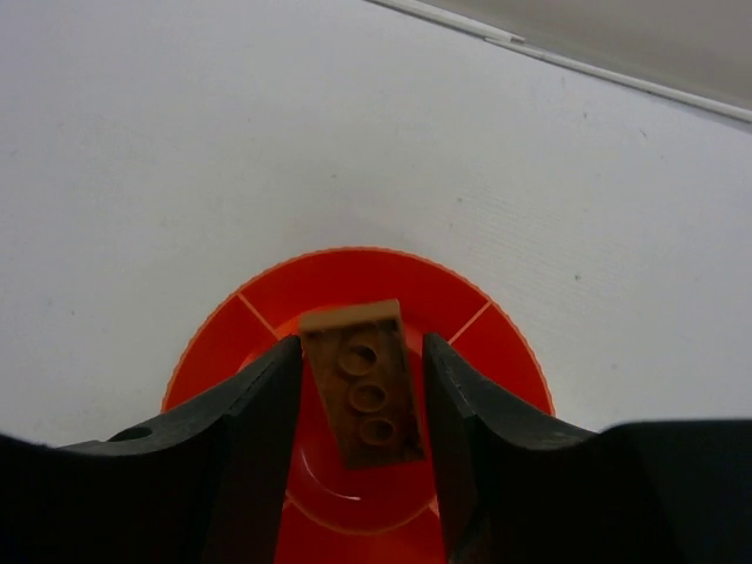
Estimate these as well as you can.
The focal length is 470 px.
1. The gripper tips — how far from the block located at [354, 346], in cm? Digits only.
1.6
